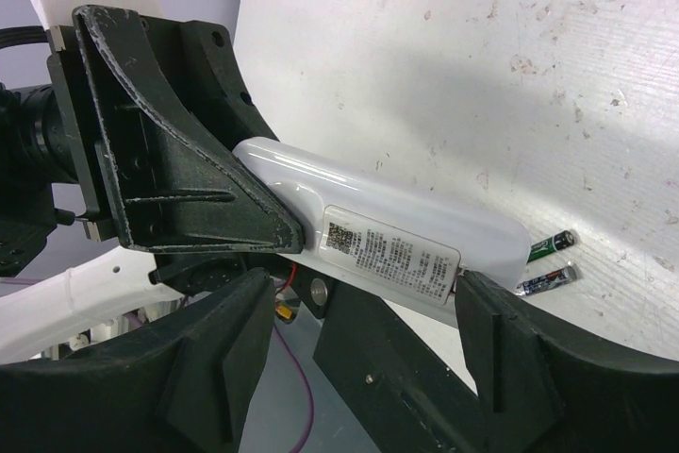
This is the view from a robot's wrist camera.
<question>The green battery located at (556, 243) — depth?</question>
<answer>25.1cm</answer>
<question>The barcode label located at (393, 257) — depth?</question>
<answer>15.5cm</answer>
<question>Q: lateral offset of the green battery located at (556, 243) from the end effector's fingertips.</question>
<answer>right: 11.7cm</answer>
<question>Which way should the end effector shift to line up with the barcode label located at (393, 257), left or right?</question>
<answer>right</answer>
